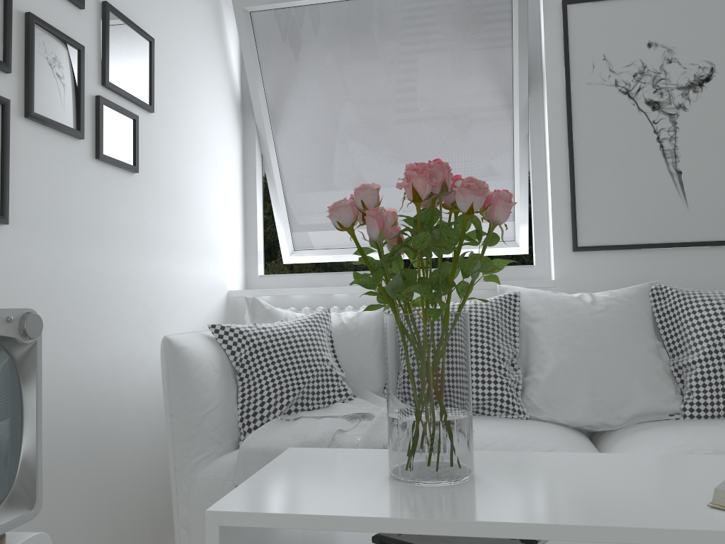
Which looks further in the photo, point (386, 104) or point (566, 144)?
point (386, 104)

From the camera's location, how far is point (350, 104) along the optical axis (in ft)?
9.82

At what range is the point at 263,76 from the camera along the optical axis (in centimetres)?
299

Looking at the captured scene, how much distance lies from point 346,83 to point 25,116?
163cm

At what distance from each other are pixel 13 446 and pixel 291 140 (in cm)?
230

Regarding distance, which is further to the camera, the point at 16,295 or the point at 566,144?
the point at 566,144

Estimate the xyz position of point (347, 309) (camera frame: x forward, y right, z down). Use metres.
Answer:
(2.64, -0.06, 0.16)

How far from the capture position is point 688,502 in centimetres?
100

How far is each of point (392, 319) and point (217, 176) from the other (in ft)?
5.94

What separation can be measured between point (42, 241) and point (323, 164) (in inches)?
66.9

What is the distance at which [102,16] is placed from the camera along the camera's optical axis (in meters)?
1.95

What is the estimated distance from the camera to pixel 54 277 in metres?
1.69

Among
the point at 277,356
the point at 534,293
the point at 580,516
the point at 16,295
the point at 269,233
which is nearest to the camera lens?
the point at 580,516

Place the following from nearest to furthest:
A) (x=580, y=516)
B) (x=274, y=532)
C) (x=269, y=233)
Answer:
(x=580, y=516), (x=274, y=532), (x=269, y=233)

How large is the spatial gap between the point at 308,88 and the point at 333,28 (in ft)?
0.98

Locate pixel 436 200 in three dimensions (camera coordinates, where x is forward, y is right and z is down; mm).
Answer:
(1256, 148, -144)

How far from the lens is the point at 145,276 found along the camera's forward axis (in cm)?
215

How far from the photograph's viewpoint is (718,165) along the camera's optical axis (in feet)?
8.29

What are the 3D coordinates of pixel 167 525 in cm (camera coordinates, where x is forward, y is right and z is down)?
(223, -69, 90)

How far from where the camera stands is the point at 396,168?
3.10 meters

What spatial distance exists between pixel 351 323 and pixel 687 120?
160 cm

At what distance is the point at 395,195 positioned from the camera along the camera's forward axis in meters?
3.17

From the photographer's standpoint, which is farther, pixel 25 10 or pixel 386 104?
pixel 386 104
